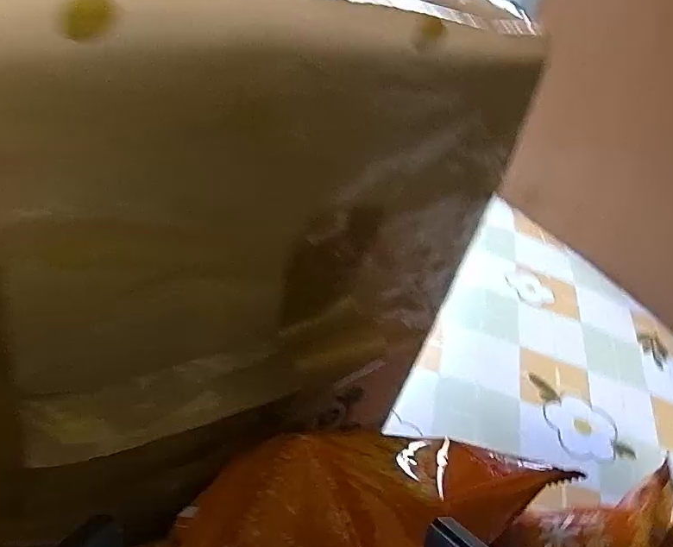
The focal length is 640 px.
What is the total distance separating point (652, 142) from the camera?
1.787ft

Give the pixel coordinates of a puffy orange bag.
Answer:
(316,524)

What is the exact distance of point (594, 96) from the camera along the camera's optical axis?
0.588 meters

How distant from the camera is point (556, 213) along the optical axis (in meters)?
0.639

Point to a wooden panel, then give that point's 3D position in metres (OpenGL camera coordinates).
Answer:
(669, 51), at (0.305, 0.212, -0.511)

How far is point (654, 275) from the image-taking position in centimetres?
56.0

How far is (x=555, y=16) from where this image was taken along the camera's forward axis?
0.601m

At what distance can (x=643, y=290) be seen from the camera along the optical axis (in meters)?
0.575

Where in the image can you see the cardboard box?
(42, 223)
